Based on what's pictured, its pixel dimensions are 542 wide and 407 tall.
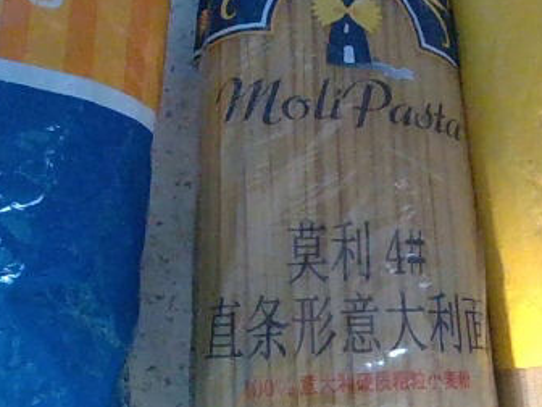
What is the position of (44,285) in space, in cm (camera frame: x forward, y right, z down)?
(12.5, -4.3, 1.6)

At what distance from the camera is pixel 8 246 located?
12.4 cm

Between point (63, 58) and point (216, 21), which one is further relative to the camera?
point (216, 21)

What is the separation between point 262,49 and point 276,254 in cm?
5.4

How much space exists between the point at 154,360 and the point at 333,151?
0.238 ft

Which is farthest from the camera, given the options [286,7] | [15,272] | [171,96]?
[171,96]

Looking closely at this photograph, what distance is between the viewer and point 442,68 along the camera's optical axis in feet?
0.57

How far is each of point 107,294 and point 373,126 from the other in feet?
0.25

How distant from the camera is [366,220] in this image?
0.15 metres

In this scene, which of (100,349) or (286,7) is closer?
(100,349)

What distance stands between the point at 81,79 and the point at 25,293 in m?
0.05

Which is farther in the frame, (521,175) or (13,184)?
(521,175)

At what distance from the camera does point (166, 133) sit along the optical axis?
19.1cm

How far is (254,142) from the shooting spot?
0.515 feet

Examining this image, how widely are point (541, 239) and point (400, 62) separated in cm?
5.9

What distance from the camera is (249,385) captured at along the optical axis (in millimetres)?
137

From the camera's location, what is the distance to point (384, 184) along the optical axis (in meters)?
0.15

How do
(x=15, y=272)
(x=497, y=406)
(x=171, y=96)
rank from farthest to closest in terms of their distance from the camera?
(x=171, y=96) > (x=497, y=406) > (x=15, y=272)

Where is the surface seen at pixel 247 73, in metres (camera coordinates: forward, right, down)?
(0.164, -0.005, -0.032)

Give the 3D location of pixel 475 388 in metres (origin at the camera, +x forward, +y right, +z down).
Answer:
(0.140, 0.048, 0.044)

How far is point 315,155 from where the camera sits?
155mm

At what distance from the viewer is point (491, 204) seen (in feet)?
0.54

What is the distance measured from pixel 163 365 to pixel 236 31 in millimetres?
89
